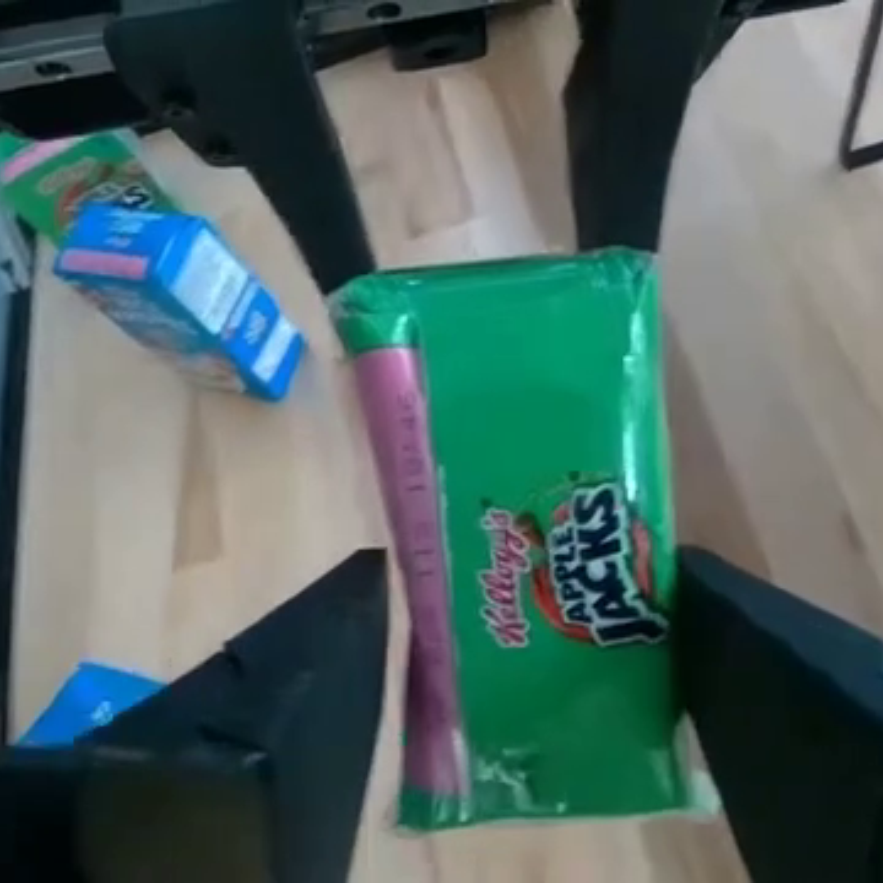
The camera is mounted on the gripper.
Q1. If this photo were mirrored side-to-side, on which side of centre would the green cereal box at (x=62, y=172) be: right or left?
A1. Right.

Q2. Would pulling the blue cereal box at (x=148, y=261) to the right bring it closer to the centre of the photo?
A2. Yes.

